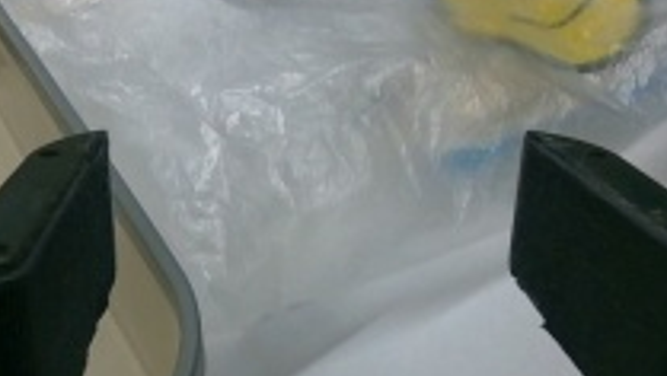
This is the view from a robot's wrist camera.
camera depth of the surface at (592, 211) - 8.8 cm.
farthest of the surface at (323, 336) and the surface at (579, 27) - The surface at (579, 27).
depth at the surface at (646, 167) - 32.3 cm.
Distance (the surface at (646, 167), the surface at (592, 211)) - 25.7 cm.
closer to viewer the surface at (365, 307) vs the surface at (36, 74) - The surface at (36, 74).
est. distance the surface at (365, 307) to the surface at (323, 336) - 2.0 cm.
